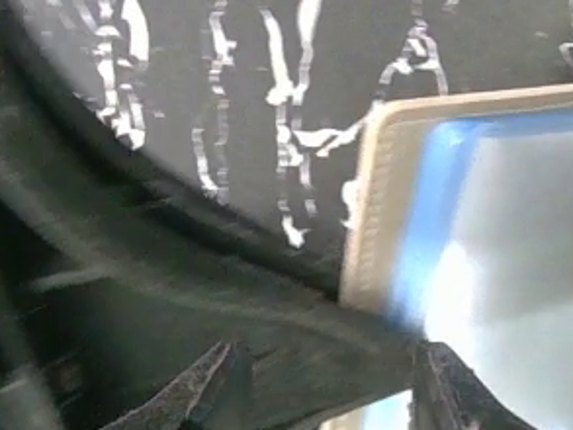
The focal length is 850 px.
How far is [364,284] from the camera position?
0.18 meters

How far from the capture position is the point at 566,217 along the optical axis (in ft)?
0.57

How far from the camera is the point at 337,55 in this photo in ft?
0.90

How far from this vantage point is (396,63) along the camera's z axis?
25.6 cm

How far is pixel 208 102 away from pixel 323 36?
2.88 inches

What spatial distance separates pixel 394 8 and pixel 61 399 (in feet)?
0.50

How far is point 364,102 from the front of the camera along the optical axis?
271 mm

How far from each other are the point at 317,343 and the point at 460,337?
3.3 centimetres

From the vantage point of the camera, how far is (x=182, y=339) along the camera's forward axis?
6.42 inches

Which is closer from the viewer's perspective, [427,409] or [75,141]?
[427,409]

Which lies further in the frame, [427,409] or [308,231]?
[308,231]

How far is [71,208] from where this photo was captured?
5.30 inches

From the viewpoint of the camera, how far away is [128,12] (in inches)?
14.08

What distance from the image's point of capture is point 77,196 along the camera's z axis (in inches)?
5.40

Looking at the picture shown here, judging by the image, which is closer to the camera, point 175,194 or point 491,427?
point 491,427

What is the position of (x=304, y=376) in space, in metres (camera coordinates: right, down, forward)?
(0.004, 0.034, 0.180)

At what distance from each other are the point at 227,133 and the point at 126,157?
165mm

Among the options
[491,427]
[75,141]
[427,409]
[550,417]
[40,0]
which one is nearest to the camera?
[491,427]

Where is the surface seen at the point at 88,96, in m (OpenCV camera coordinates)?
(-0.089, -0.054, 0.403)

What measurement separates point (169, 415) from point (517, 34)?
15.5 centimetres

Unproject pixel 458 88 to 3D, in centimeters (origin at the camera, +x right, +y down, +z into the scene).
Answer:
(5.0, -3.6, 24.1)

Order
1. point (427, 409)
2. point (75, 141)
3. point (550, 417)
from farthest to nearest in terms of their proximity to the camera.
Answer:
1. point (550, 417)
2. point (75, 141)
3. point (427, 409)

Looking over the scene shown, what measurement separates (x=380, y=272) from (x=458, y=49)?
8.8cm
